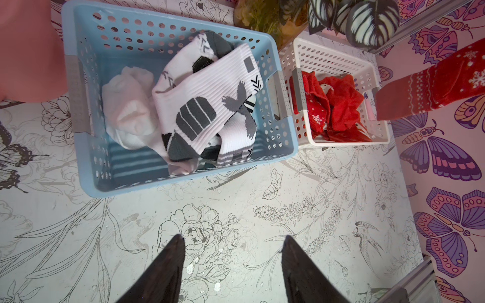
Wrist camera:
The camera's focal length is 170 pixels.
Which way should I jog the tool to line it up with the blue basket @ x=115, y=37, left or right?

Going by the photo, left.

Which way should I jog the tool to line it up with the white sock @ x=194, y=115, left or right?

Going by the photo, left.

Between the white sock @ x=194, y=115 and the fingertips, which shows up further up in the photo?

The white sock @ x=194, y=115 is further up in the photo.

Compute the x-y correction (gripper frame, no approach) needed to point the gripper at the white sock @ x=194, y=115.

It's 54 millimetres left and 22 millimetres up.

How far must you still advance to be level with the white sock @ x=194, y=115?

163 millimetres more.

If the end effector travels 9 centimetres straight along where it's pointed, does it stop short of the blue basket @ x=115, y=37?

yes

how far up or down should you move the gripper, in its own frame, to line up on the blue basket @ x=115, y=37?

Move 111 millimetres up.

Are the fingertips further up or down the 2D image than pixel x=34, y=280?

In the 2D image, the fingertips appear further up.

